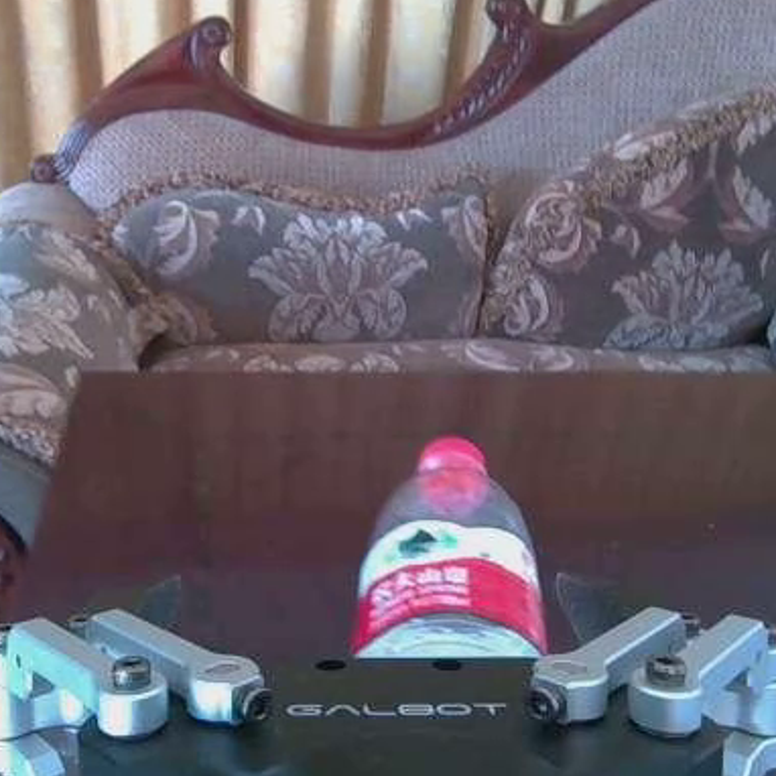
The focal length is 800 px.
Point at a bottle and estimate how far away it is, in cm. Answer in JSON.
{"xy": [451, 575], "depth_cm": 26.6}
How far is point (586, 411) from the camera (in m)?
0.49
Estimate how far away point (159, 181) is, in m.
1.35
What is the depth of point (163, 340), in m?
1.37
